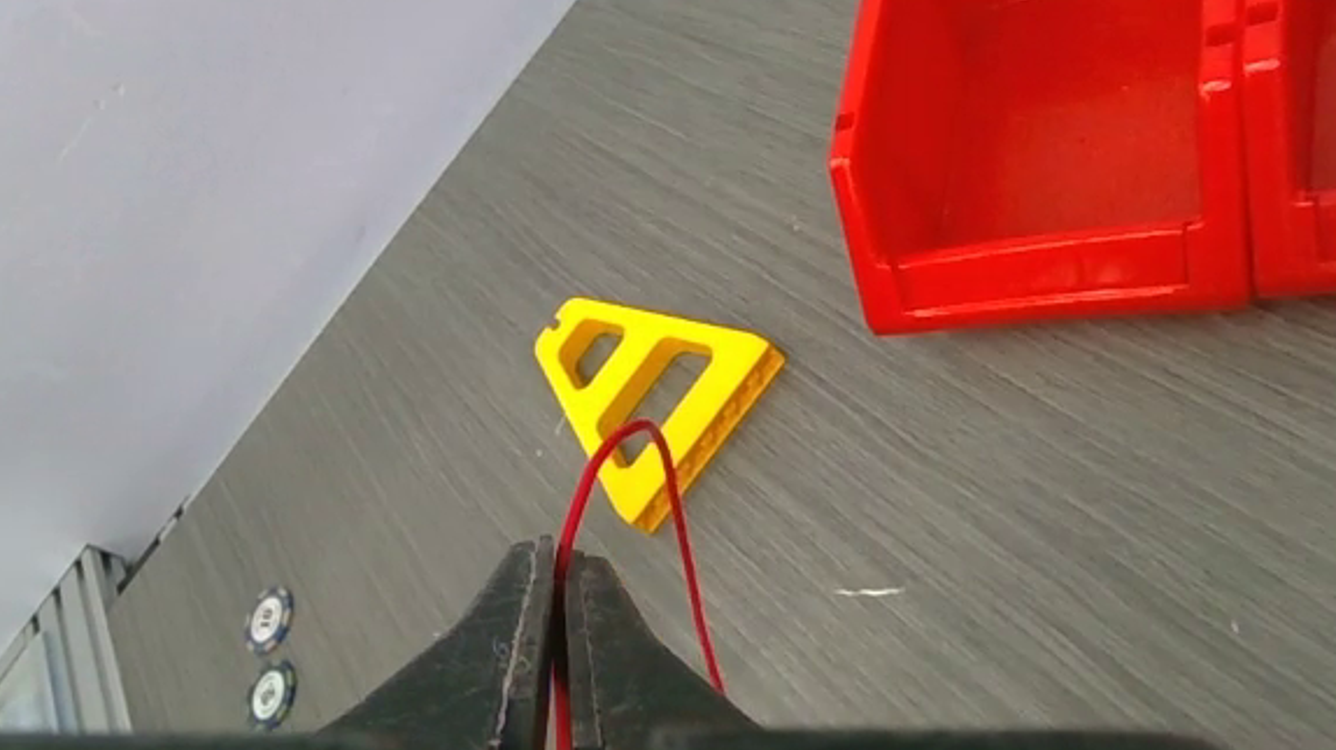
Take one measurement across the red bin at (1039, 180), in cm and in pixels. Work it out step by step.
Actual size ~ 12.0 cm
Edge pixels: (841, 111), (1241, 111)
Apparent size = 1241 - 841 = 400 px
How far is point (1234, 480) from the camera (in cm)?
30.3
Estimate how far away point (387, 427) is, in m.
0.588
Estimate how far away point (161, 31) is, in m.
0.607
